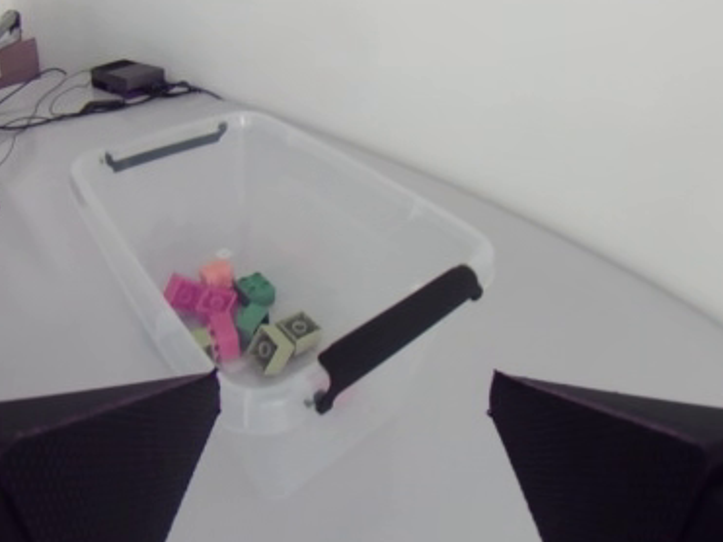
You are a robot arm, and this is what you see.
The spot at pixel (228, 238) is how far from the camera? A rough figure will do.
Around 44 cm

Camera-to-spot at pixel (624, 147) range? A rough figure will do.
Around 53 cm

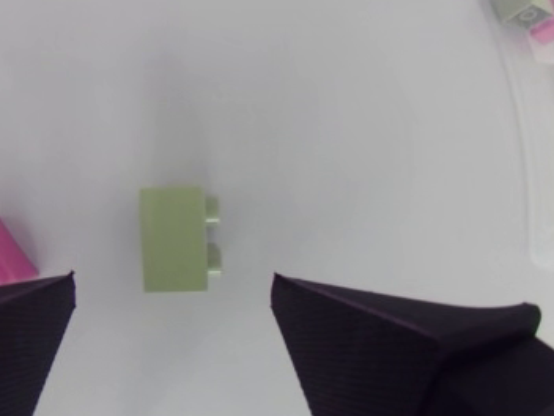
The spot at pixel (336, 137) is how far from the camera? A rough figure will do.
Around 14 cm

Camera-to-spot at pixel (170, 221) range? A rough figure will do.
Around 10 cm

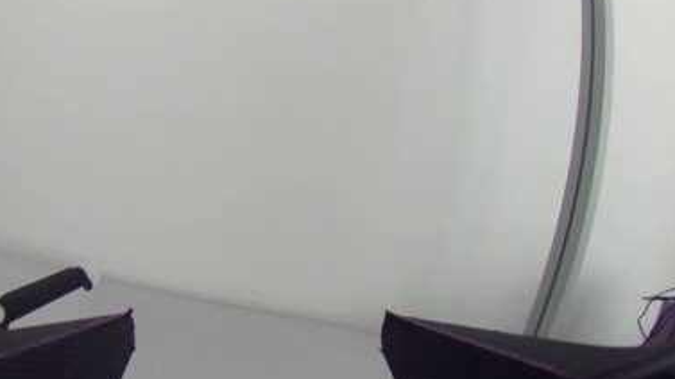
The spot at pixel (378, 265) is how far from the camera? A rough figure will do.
Around 82 cm

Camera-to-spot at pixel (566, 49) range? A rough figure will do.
Around 87 cm

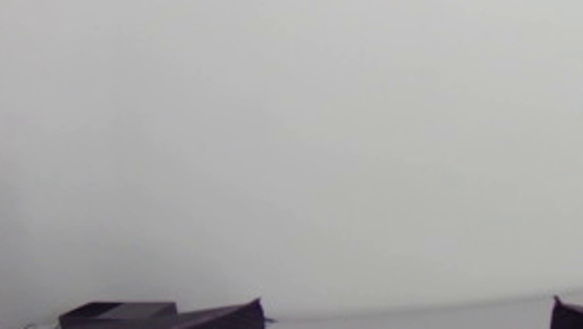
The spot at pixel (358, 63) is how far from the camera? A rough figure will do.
Around 78 cm

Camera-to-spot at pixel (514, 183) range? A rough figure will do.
Around 71 cm

